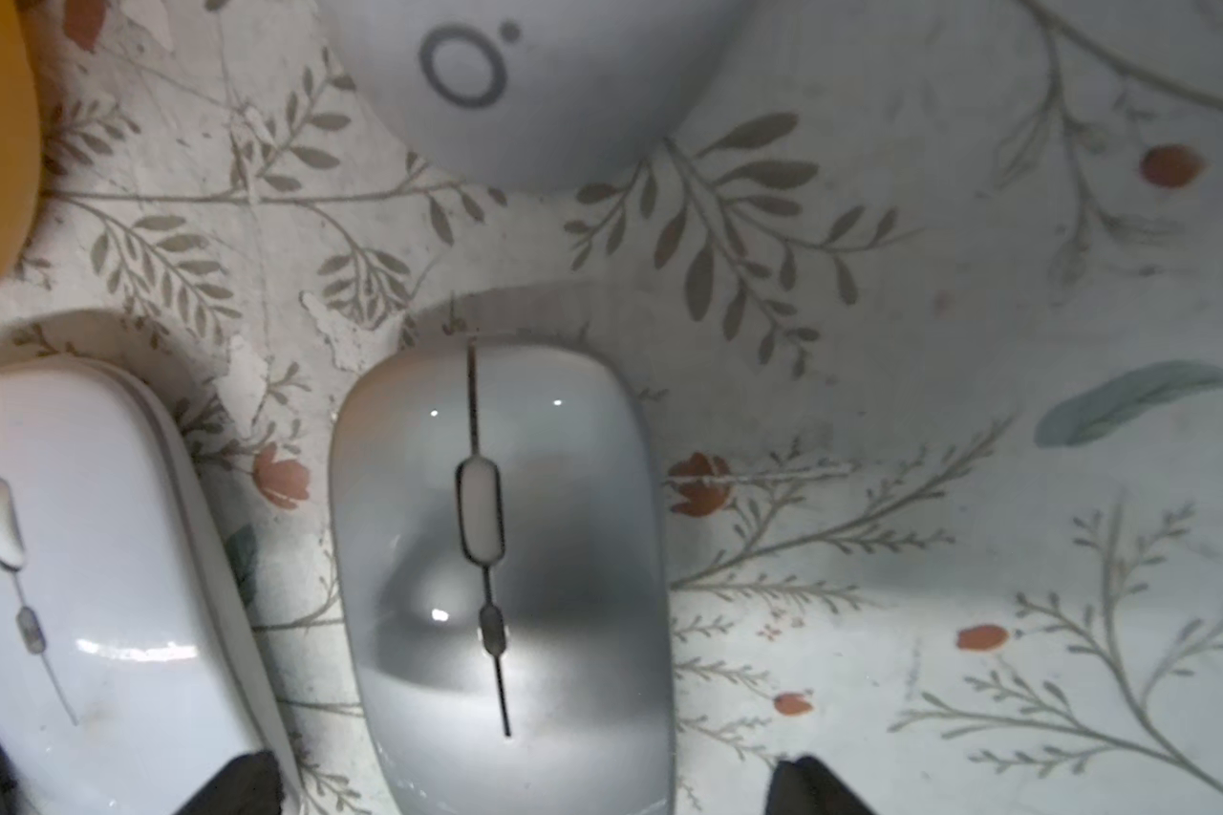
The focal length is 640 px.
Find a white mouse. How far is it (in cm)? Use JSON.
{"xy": [71, 556], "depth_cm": 11.6}
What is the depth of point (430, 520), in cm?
10.8
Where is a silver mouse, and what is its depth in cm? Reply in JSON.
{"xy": [491, 464], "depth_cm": 10.5}
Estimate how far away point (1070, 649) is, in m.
0.124
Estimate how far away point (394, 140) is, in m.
0.108
